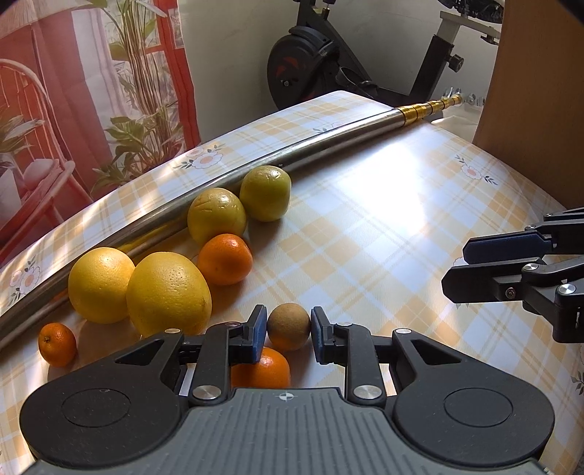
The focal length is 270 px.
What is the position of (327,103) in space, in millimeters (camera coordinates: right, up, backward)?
(69, 245, -420)

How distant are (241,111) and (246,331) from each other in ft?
4.533

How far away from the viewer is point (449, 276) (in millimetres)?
114

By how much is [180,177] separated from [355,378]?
0.291 meters

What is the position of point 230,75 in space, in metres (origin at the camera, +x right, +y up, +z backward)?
(-0.272, 0.826, -1.108)

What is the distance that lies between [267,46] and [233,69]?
0.223 metres

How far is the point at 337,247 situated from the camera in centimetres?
21.3

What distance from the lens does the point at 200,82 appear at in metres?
1.046

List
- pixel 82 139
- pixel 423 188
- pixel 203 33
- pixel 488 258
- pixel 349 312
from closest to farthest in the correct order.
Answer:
pixel 488 258 → pixel 349 312 → pixel 423 188 → pixel 82 139 → pixel 203 33

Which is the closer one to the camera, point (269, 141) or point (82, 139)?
point (269, 141)

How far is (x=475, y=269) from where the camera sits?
101 mm

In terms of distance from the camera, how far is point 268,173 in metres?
0.211

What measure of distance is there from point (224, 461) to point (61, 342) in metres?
0.187

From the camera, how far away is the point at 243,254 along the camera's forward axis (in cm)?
18.3

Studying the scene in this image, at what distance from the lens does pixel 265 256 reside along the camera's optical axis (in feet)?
0.693

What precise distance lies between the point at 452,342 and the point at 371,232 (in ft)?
0.363

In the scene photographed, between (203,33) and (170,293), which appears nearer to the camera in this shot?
(170,293)

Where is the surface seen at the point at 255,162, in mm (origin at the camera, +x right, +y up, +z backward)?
(-30, 79, -247)

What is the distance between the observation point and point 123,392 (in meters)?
0.053

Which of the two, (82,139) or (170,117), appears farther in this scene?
(170,117)

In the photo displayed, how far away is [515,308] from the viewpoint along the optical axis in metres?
0.162

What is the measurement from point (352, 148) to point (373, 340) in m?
0.265

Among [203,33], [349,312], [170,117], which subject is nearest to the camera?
[349,312]
